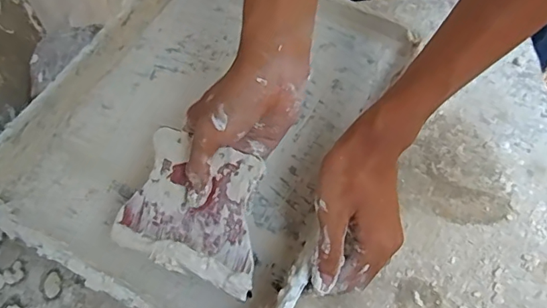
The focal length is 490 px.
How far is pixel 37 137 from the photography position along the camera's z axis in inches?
17.16

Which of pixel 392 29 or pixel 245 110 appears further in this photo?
pixel 392 29

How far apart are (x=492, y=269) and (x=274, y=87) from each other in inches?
10.01

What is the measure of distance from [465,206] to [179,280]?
0.27m

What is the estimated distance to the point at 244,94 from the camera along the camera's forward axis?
331 millimetres

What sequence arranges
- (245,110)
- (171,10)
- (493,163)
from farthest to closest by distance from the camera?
1. (171,10)
2. (493,163)
3. (245,110)

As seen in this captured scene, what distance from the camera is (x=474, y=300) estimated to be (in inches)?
16.37

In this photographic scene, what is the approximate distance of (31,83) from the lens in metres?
0.54

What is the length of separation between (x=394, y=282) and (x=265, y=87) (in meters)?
0.21

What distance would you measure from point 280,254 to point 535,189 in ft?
0.80

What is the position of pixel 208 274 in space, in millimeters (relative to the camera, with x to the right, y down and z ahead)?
(-49, 91, 367)

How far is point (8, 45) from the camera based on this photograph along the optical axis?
527 millimetres

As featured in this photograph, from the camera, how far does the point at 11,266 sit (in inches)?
17.15

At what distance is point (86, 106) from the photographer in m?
0.47

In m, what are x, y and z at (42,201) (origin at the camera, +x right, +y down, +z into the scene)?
(-0.214, 0.044, 0.444)

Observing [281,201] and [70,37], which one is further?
[70,37]

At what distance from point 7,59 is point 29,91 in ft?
0.14

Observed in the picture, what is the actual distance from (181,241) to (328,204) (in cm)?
12.3

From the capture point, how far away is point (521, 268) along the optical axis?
0.42 m

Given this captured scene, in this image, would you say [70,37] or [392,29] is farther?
[70,37]

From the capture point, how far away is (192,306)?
16.29 inches

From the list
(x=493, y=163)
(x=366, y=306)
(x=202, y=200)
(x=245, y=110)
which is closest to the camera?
(x=245, y=110)

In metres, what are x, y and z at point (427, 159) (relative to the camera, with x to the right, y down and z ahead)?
(0.147, 0.006, 0.473)
